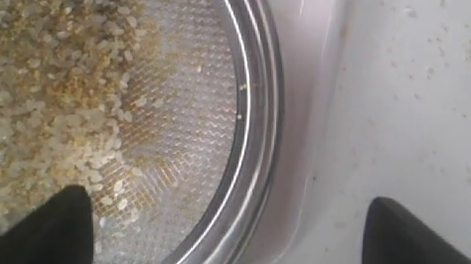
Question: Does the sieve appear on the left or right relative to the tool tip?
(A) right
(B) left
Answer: (B) left

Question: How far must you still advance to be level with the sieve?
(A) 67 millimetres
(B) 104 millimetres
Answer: (B) 104 millimetres

